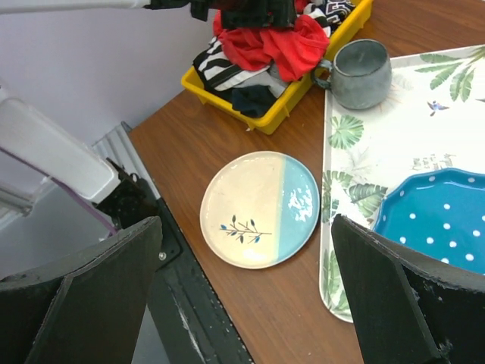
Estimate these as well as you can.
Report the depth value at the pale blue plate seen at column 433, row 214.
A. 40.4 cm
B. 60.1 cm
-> A.
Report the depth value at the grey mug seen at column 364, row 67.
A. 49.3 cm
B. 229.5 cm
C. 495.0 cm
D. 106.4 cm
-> A.
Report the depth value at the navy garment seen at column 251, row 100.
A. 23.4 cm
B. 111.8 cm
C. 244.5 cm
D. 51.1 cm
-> D.
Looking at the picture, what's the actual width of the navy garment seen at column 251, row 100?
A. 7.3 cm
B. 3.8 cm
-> A.
